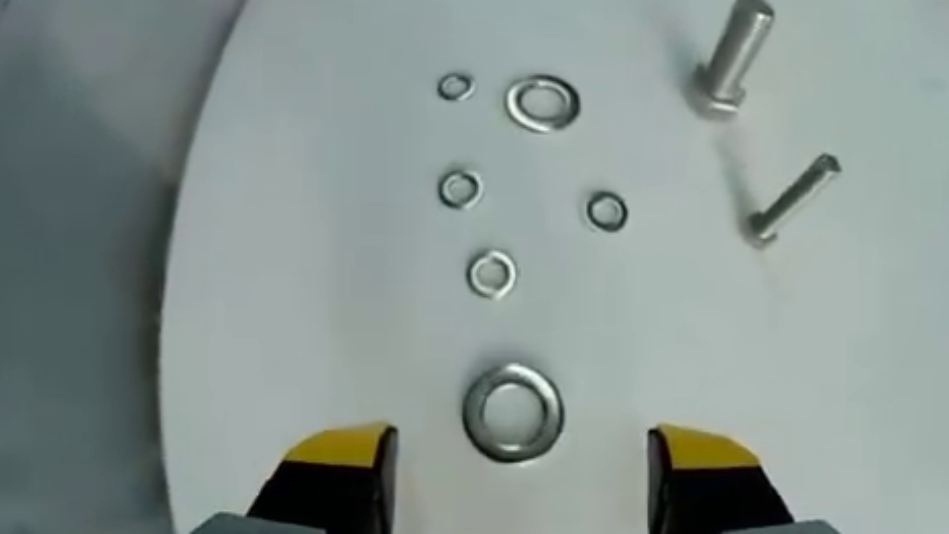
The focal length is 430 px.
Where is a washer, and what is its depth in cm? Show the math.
Position in the image: (516, 376)
Endpoints: (463, 412), (563, 412)
Span in the image = 563 - 463 = 100 px
Real span ~ 3.5 cm
Depth = focal length * real span / span in the image = 430 * 3.5 / 100 = 15.1 cm
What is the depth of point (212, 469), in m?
0.13
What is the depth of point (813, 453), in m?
0.13
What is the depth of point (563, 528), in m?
0.12
